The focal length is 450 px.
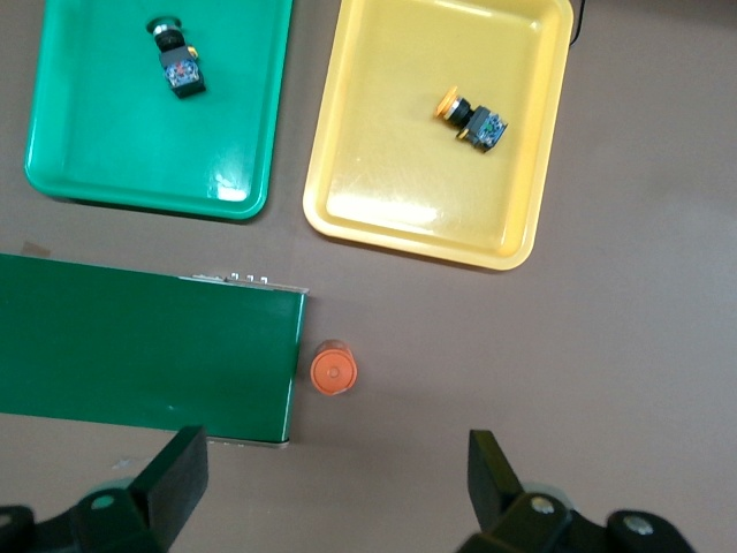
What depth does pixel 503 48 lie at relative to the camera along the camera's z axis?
0.54m

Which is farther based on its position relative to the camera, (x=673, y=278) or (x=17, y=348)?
(x=673, y=278)

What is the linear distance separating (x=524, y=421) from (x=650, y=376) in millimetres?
169

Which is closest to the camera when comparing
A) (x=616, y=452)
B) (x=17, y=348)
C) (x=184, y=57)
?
(x=17, y=348)

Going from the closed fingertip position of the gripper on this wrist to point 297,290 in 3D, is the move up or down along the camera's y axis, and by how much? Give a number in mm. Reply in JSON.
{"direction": "up", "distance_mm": 47}

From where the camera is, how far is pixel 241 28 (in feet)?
1.67

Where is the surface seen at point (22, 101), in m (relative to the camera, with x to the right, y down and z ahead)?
(-0.385, -0.195, 0.487)

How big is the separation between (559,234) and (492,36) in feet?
0.83

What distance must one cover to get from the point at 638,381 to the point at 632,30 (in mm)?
436

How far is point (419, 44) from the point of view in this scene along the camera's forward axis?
20.73 inches

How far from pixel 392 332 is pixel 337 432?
0.13 metres

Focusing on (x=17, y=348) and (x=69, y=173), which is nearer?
(x=17, y=348)

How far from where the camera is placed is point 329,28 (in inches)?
20.35

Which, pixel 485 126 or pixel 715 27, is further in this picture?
pixel 715 27

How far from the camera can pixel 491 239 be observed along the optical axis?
53.0 centimetres

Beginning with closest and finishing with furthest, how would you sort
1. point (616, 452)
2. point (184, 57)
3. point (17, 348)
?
point (17, 348) → point (184, 57) → point (616, 452)

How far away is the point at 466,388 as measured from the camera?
0.53m

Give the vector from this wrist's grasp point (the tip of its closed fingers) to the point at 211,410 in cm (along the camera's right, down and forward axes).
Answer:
(-14.5, 6.9, 26.8)

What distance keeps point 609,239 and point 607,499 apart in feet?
1.05

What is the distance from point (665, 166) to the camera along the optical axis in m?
0.55

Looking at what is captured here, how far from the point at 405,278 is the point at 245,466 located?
281mm

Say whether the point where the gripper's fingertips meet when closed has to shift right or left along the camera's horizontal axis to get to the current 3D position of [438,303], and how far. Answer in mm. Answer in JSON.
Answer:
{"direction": "right", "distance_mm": 89}

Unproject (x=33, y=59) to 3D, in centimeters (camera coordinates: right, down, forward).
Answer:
(-37.3, -24.2, 48.9)

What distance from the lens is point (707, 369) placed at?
55.3cm

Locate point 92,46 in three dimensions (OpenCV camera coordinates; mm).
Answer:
(-313, -260, 495)

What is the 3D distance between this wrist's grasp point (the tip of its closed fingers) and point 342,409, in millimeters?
362

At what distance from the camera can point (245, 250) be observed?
50.6 cm
